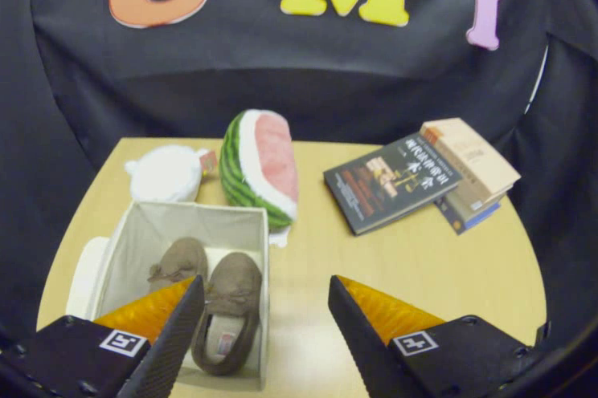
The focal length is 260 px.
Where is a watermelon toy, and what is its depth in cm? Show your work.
Pixel: (255, 160)
Opposite edges: (220, 173), (295, 167)
Span in pixels = √((295 - 220)² + (173 - 167)²) = 75 px
Actual span ≈ 13.7 cm
Depth = focal length · actual span / span in pixels = 260 · 13.7 / 75 = 47.5 cm
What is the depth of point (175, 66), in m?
0.617
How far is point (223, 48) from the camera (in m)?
0.596
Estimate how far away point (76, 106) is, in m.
0.661
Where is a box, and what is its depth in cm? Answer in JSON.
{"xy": [231, 228], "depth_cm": 34.6}
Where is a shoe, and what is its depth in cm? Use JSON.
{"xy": [223, 340], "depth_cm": 28.5}
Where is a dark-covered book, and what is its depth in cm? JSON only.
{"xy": [399, 178], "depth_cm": 48.7}
